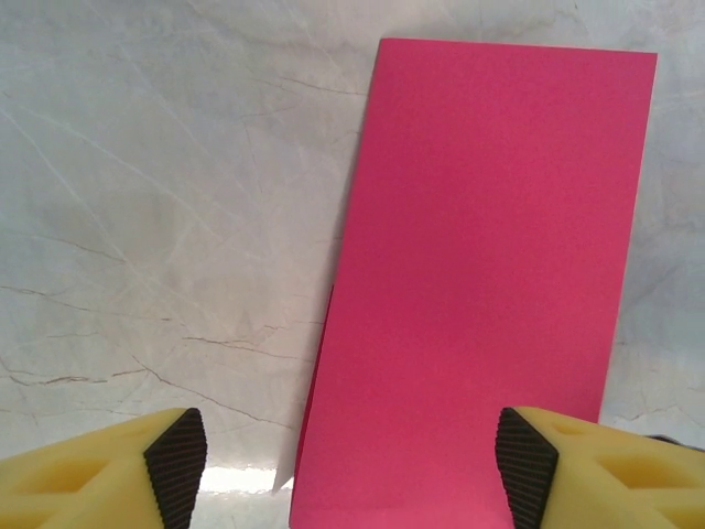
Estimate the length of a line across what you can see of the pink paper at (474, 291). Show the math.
Actual size ≈ 11.6 cm
Opposite edges: (339, 266), (615, 318)
Size in pixels = √((615 − 339)² + (318 − 266)²) = 281 px
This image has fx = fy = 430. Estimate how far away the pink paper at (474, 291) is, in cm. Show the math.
Distance = focal length × actual size / size in pixels = 430 × 11.6 / 281 = 17.8 cm
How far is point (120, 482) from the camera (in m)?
0.062
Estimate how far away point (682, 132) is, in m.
0.270
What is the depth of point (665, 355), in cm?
28.3
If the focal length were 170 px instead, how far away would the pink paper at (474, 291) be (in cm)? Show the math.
Distance = focal length × actual size / size in pixels = 170 × 11.6 / 281 = 7.0 cm
